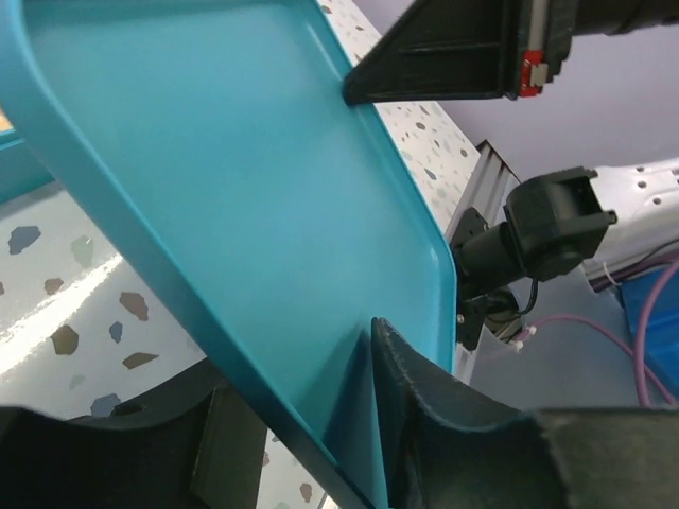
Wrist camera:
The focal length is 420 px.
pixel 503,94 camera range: 20 centimeters
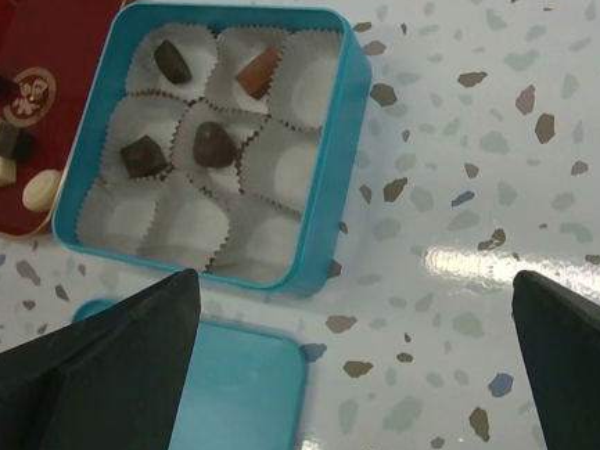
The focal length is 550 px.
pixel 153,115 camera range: 43 centimeters
